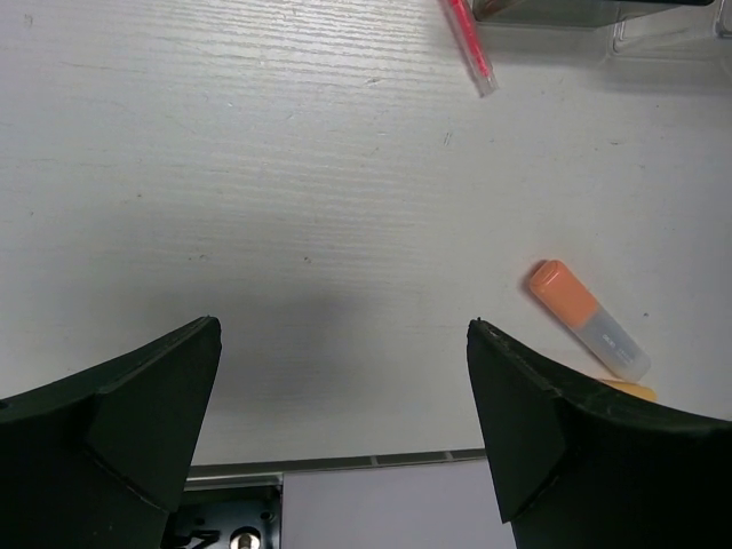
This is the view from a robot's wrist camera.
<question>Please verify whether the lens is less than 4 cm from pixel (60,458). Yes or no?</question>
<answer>No</answer>
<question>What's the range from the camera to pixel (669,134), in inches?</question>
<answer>10.3 in</answer>
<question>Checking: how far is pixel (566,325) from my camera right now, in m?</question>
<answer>0.278 m</answer>
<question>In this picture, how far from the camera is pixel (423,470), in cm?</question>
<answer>30.5 cm</answer>
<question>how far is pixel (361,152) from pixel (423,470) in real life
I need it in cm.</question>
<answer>21.3 cm</answer>
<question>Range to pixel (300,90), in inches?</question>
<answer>8.6 in</answer>
